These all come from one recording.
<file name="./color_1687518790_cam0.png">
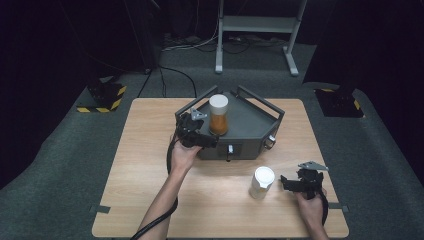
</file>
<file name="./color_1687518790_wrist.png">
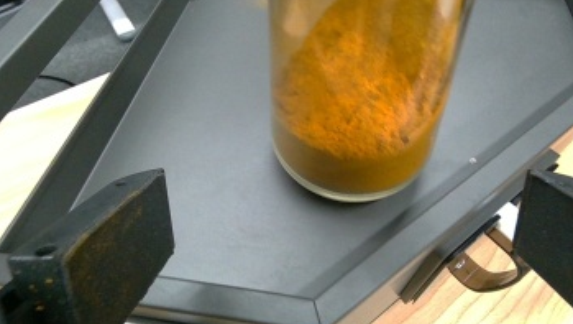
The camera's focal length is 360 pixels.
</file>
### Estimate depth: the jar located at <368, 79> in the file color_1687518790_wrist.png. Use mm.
111

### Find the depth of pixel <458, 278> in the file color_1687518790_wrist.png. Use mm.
211

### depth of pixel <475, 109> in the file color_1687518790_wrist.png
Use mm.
184

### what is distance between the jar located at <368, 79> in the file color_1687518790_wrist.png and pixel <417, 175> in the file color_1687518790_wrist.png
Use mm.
61

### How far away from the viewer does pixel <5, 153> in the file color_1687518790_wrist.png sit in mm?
290

